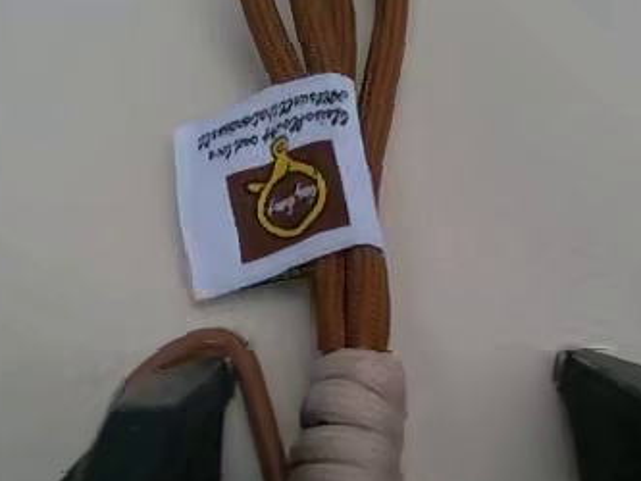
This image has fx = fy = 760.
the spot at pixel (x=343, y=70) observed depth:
0.116 m
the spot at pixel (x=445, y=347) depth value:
0.105 m
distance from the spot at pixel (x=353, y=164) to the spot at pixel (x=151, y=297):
0.036 m
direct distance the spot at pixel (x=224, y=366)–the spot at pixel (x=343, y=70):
0.048 m
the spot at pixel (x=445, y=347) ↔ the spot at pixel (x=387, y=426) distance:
0.019 m
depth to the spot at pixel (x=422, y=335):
0.106 m
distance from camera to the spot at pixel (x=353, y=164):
0.106 m
